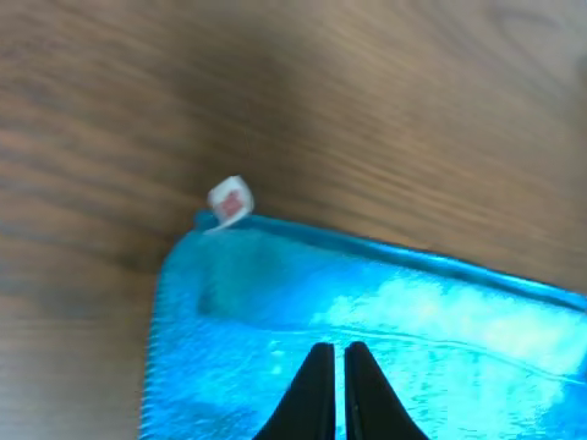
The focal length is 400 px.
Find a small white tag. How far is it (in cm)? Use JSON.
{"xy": [230, 201], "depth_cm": 17.4}
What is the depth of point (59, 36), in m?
0.146
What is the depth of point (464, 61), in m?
0.279
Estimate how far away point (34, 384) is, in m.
0.130
